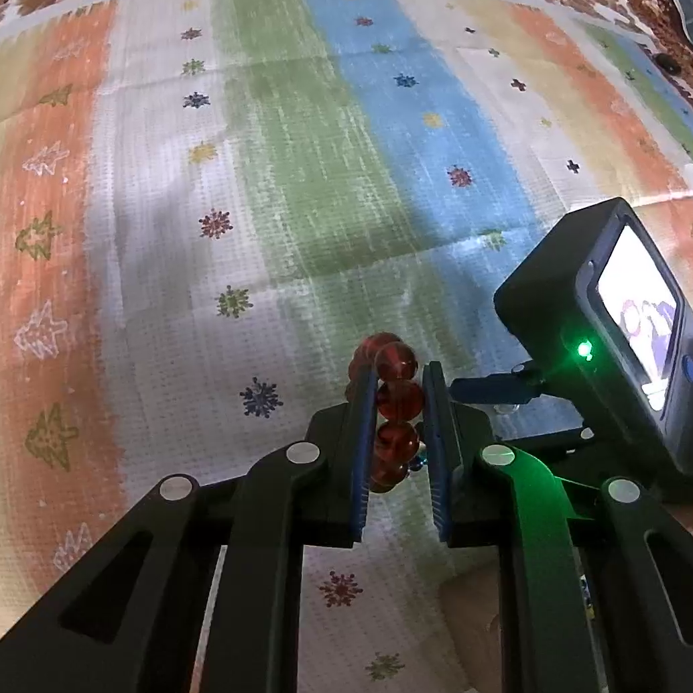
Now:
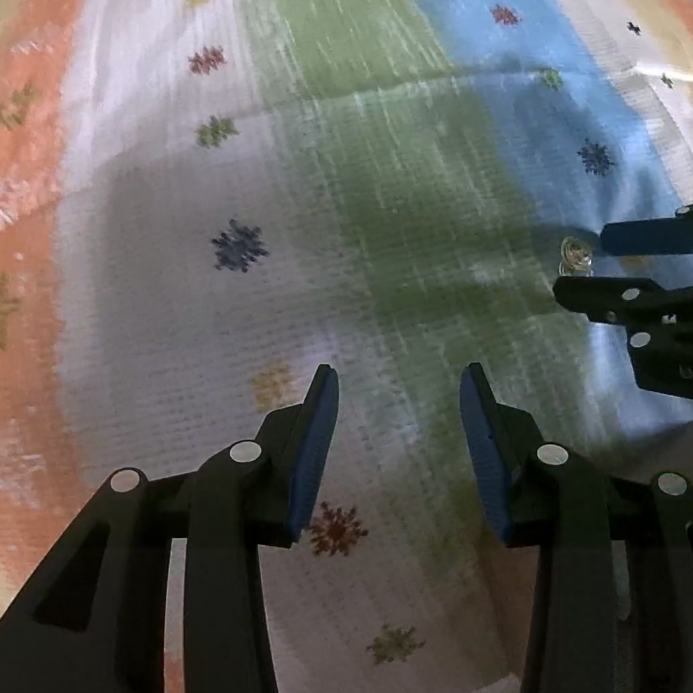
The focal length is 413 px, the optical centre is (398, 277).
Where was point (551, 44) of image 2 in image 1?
[498, 201]
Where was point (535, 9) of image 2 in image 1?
[487, 165]
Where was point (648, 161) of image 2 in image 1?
hidden
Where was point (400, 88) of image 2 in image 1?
[375, 265]
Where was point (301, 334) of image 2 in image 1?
hidden
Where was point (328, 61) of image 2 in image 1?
[316, 233]
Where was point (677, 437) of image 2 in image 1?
hidden
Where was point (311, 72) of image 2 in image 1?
[304, 245]
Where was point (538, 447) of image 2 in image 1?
on the gripper
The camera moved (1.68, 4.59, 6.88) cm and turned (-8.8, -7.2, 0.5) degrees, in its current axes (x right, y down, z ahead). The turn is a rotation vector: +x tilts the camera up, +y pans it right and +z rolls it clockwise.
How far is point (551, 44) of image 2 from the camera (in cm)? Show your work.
Match in image 1: (498, 201)
Lens distortion: too large to triangulate
Depth by eye ≈ 23.0 cm
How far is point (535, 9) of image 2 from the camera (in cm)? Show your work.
Match in image 1: (487, 165)
Lens distortion: too large to triangulate
Depth by eye ≈ 24.0 cm
